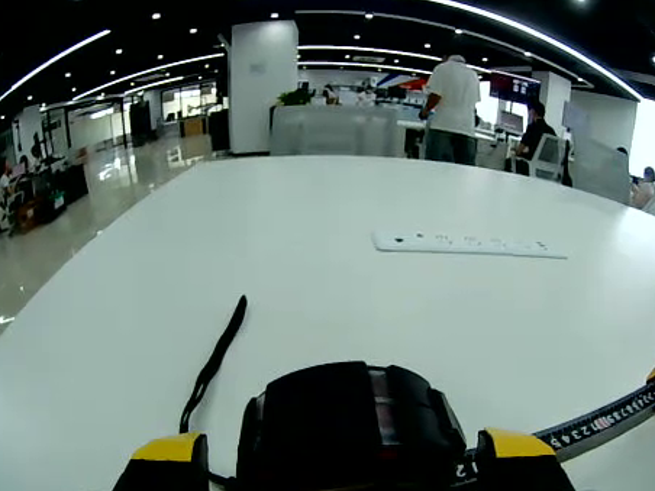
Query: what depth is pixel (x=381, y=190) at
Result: About 56.4 centimetres
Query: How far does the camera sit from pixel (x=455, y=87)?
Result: About 249.4 centimetres
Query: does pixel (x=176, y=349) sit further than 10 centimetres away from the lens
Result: Yes
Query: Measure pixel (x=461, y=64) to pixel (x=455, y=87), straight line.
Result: About 30.1 centimetres
